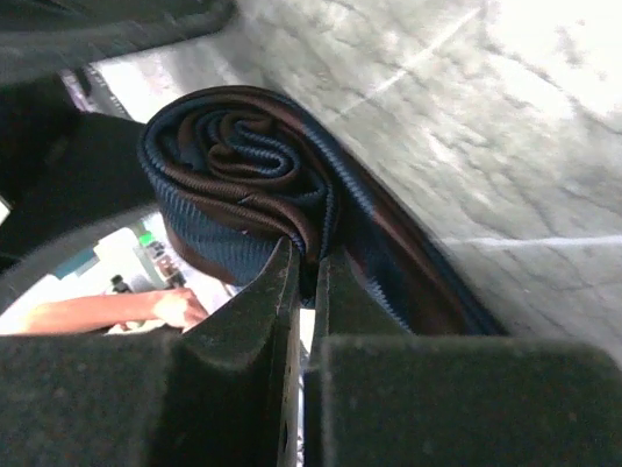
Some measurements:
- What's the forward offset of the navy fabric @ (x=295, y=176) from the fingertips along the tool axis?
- 0.2 in
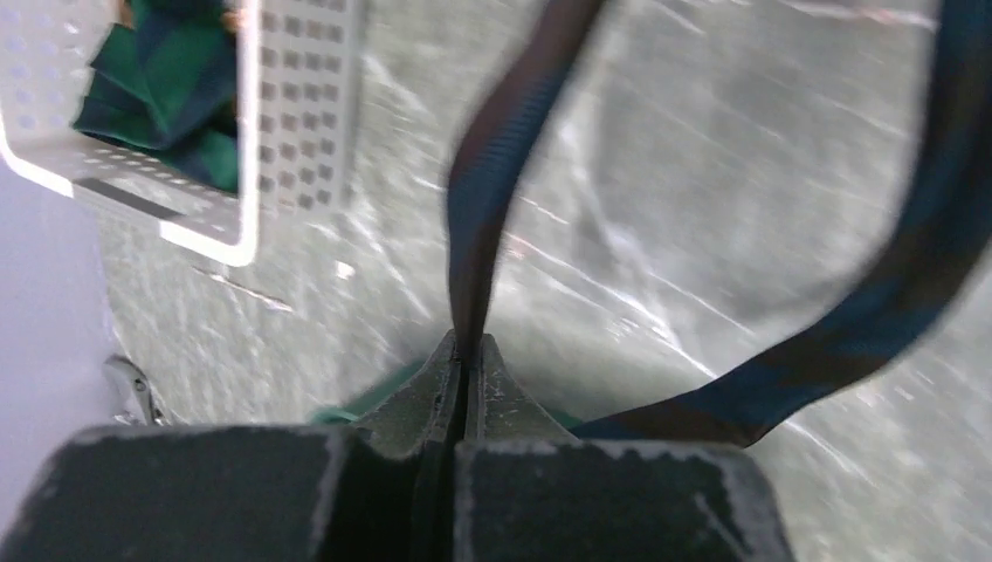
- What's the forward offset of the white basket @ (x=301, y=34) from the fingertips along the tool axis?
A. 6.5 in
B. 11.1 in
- A
